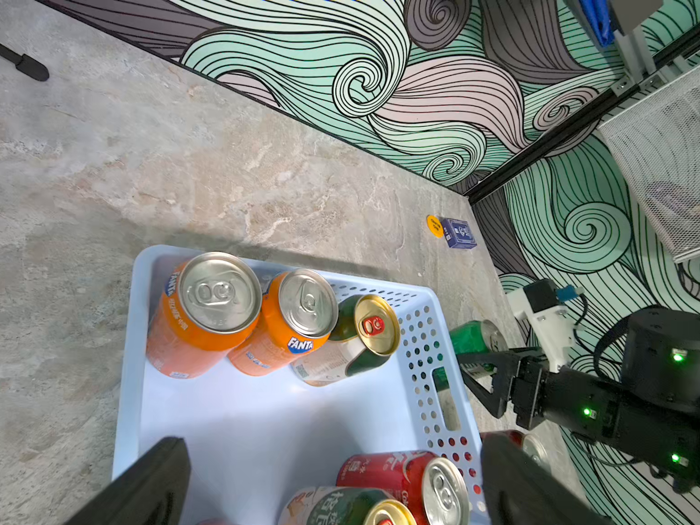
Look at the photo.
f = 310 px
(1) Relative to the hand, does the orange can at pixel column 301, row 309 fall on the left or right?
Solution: left
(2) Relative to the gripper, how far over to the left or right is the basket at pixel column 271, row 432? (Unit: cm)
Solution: left: 6.0 cm
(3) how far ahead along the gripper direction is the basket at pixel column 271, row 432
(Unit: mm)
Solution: ~137 mm
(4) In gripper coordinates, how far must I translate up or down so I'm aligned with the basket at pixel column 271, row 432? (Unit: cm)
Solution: down: 16.9 cm
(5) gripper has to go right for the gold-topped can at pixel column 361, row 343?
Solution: yes
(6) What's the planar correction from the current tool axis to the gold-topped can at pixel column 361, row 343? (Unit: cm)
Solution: right: 2.4 cm, down: 7.5 cm
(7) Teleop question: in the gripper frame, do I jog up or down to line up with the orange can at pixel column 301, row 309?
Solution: down
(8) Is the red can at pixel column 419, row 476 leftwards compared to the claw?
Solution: no
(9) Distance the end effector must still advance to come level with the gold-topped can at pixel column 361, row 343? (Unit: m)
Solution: ~0.144 m
